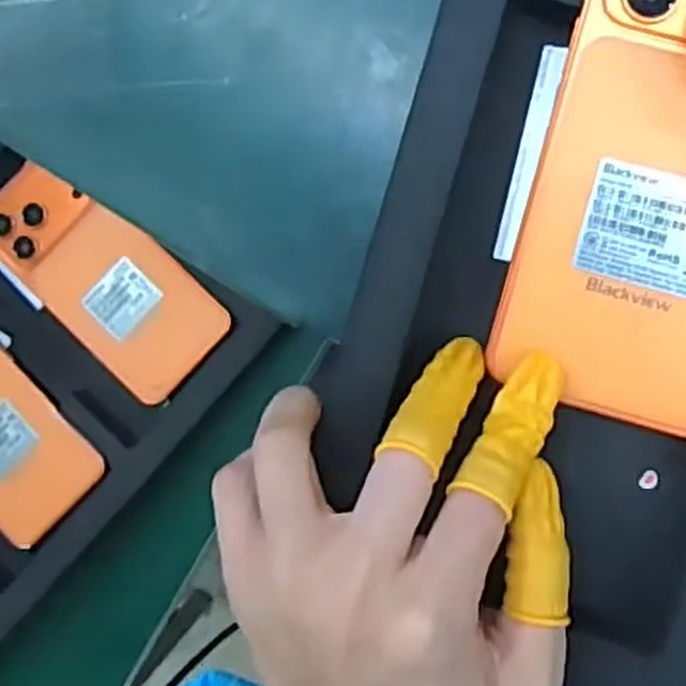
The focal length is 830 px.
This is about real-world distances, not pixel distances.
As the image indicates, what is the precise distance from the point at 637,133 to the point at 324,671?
0.574 feet

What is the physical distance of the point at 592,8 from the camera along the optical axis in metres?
0.228

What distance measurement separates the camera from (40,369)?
1.798 ft

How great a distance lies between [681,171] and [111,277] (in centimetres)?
38.4

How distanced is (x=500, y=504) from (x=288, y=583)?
6.2 centimetres

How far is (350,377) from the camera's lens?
0.263m

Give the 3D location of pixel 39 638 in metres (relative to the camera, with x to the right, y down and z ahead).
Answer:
(-0.175, 0.170, 0.549)

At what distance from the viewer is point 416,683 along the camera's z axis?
223 mm

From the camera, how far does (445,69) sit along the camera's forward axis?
9.69 inches

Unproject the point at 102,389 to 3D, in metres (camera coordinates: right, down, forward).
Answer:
(-0.144, 0.024, 0.545)

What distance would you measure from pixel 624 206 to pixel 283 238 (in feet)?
0.393

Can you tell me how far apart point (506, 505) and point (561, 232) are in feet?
0.271

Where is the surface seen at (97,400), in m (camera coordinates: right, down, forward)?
(-0.146, 0.031, 0.544)

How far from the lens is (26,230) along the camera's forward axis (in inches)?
21.22

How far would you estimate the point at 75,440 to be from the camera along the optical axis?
1.764 feet

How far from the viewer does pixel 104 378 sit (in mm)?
546

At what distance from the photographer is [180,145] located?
0.296m

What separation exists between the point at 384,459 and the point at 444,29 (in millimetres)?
130
